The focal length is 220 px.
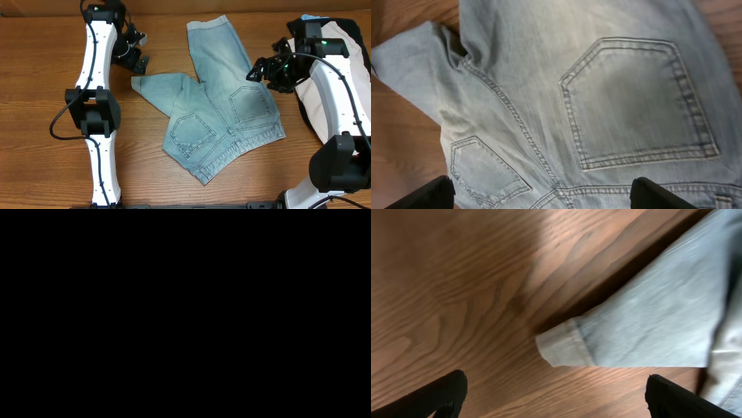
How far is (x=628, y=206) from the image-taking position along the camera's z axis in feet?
0.866

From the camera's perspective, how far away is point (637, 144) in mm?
241

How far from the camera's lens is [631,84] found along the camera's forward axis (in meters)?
0.228

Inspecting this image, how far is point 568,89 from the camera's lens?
0.257 m

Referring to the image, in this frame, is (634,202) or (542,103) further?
(542,103)

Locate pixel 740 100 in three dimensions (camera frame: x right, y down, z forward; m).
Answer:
(0.153, -0.003, 0.195)

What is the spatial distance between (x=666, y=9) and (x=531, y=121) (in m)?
0.187

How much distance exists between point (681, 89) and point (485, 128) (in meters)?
0.250

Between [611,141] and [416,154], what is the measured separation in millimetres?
399

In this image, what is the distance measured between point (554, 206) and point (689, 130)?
0.647 ft

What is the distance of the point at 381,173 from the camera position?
1.768ft

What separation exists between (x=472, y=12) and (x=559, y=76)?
142 mm

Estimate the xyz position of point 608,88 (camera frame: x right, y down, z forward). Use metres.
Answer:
(0.054, -0.017, 0.238)

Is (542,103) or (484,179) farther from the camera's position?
(484,179)

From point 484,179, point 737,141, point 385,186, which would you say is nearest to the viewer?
point 737,141

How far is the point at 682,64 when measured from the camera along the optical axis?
0.205 meters

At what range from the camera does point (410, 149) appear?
0.445 m

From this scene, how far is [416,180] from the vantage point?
466 millimetres

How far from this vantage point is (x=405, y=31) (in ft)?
1.062

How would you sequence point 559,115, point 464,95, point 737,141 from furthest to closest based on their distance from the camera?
1. point 464,95
2. point 559,115
3. point 737,141

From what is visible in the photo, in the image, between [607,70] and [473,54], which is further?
[473,54]

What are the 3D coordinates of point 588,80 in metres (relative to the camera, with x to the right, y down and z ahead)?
(0.034, -0.025, 0.245)

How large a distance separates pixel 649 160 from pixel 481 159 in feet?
0.783
